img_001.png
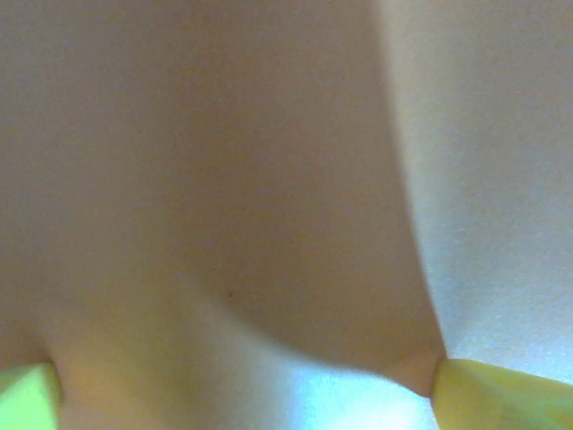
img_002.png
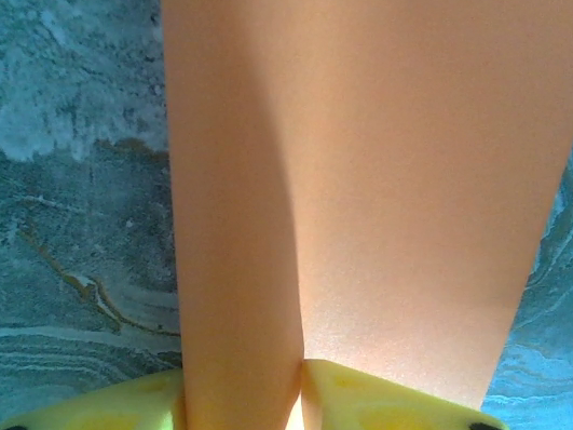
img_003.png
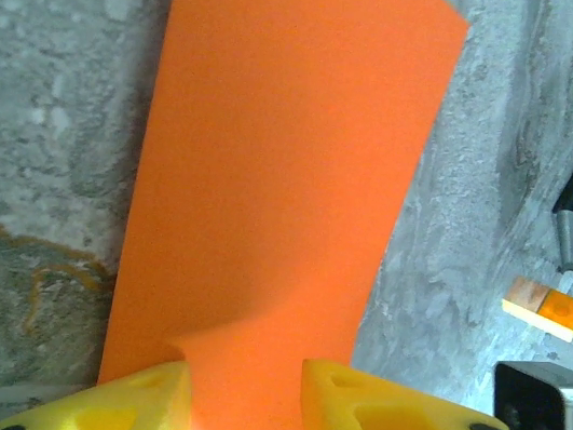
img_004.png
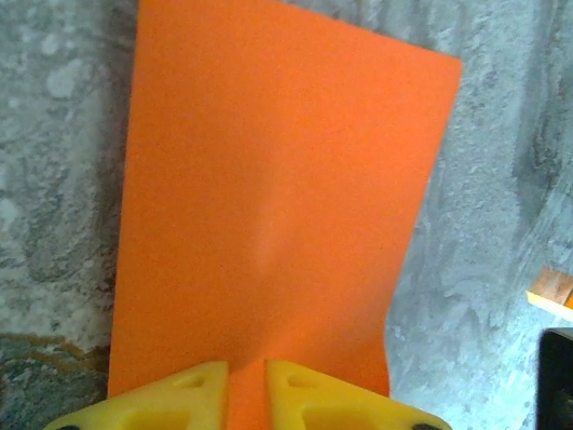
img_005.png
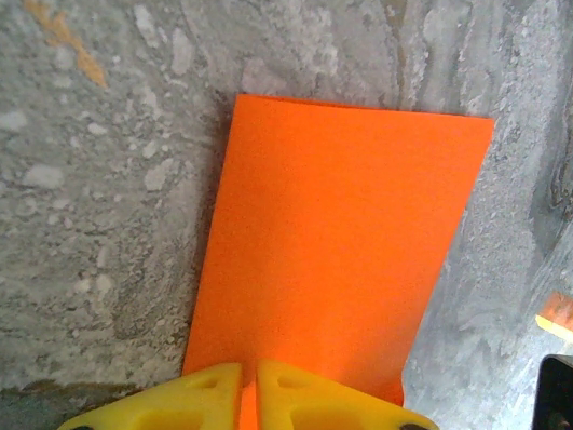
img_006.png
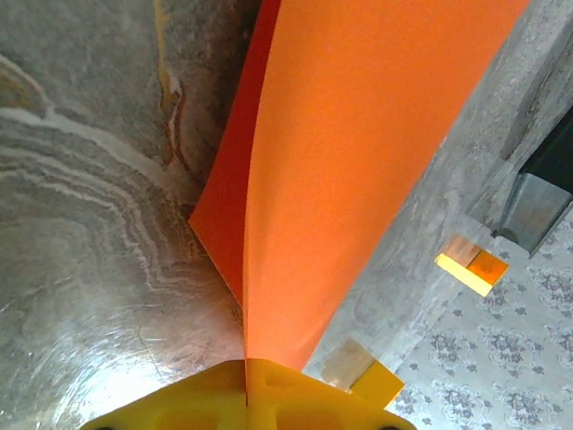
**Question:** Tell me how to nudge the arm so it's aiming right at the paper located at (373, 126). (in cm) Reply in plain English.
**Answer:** For the TCP to aim directly at the paper located at (373, 126), the required in-plane correction is 3.0cm right and 5.0cm up.

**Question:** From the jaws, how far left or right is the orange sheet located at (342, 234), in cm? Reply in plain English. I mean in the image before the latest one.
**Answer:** The lateral move that lines the hand up with the orange sheet located at (342, 234) is 2.2cm right.

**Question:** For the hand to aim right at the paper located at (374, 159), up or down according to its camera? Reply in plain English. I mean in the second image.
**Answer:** To aim directly at the paper located at (374, 159), the end effector must shift, in its own camera frame, up.

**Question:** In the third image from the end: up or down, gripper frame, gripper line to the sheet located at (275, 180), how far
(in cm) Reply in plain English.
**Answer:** In the gripper frame, the vertical correction needed to align with the sheet located at (275, 180) is 4.4cm up.

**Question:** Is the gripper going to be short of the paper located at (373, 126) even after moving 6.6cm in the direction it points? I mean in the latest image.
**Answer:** Nope

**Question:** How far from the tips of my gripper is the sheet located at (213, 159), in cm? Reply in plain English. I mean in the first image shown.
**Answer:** Distance from the claw tips to the sheet located at (213, 159) is estimated at 5.1cm.

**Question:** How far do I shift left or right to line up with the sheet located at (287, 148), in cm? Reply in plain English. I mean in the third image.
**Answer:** The left/right displacement of the sheet located at (287, 148) relative to the tool tip is 0.9cm right.

